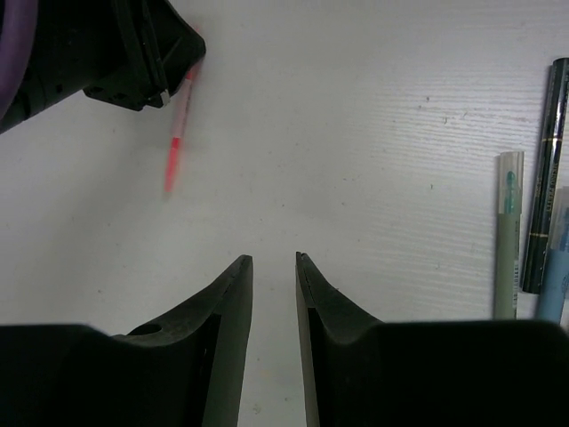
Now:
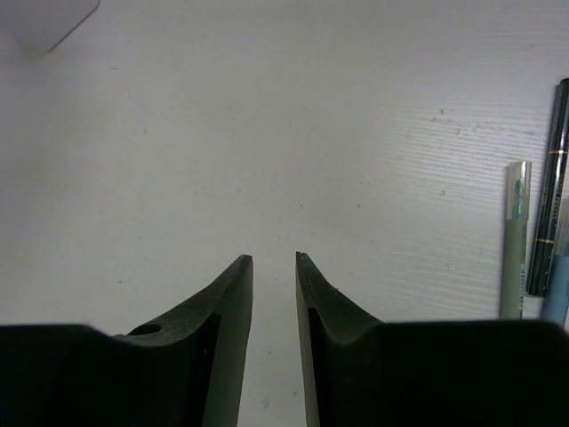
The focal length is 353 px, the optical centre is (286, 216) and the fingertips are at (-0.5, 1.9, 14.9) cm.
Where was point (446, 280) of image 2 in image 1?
[437, 279]
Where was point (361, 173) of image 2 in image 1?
[344, 168]
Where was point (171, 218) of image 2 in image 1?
[147, 223]
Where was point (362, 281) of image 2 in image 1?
[350, 281]
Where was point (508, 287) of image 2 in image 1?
[501, 286]
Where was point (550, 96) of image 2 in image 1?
[543, 78]
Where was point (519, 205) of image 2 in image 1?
[512, 198]
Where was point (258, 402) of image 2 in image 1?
[249, 409]
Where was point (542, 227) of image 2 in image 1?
[536, 220]
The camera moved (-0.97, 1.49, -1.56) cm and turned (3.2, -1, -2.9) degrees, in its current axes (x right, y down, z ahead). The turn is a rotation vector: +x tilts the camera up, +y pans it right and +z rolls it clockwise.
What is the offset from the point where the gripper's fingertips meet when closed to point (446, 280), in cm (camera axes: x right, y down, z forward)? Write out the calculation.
Same point in image 1: (437, 279)
Lens distortion: small
With the camera's turn undone = (437, 279) rotated by (-3.2, 1, 2.9) degrees = (442, 308)
Shift in y = 308 - 280 = 28 px
Pixels from centre = 308 - 216 = 92 px
Depth = (focal length * move down - pixels from centre * move ahead) / shift = (353 * 1.49 - 92 * (-1.56)) / 28 = (525.97 - (-143.52)) / 28 = 669.49 / 28 = 23.9 cm
Right of the camera = (x - centre x) * depth / focal length = (446 - 286) * 23.9 / 353 = 10.8 cm
Down from the camera = (y - centre y) * depth / focal length = (280 - 216) * 23.9 / 353 = 4.3 cm
Offset = (right, down, depth) - fingertips = (10.8, 4.3, 23.9) - (-0.5, 1.9, 14.9) = (11.3, 2.4, 9.0) cm
Between the fingers? no
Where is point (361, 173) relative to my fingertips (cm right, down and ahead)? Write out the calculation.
Same point in image 1: (344, 168)
Lens distortion: small
With the camera's turn undone = (344, 168) rotated by (-3.2, 1, 2.9) degrees = (352, 191)
Shift in y = 191 - 173 = 18 px
Pixels from centre = 191 - 216 = -25 px
Depth = (focal length * move down - pixels from centre * move ahead) / shift = (353 * 1.49 - (-25) * (-1.56)) / 18 = (525.97 - 39) / 18 = 486.97 / 18 = 27.1 cm
Right of the camera = (x - centre x) * depth / focal length = (361 - 286) * 27.1 / 353 = 5.8 cm
Down from the camera = (y - centre y) * depth / focal length = (173 - 216) * 27.1 / 353 = -3.3 cm
Offset = (right, down, depth) - fingertips = (5.8, -3.3, 27.1) - (-0.5, 1.9, 14.9) = (6.3, -5.2, 12.2) cm
Between the fingers? no
